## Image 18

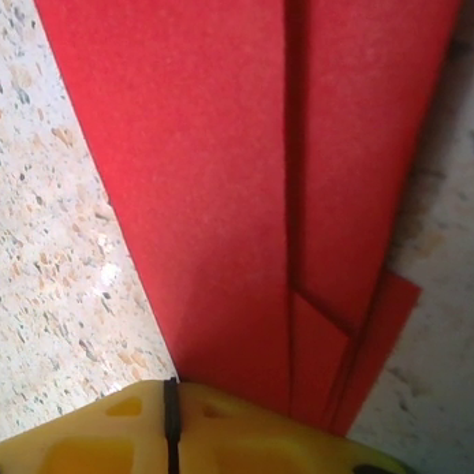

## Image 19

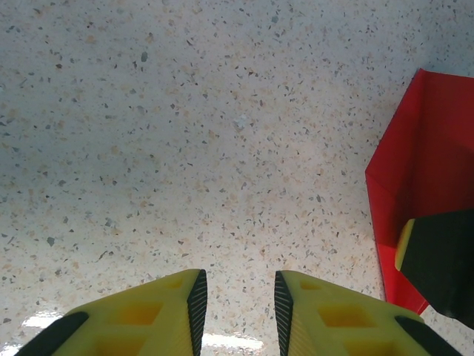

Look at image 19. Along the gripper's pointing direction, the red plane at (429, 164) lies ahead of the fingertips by 13.6 cm.
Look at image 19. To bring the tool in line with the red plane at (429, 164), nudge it right.
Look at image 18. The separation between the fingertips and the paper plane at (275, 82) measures 6.3 cm.
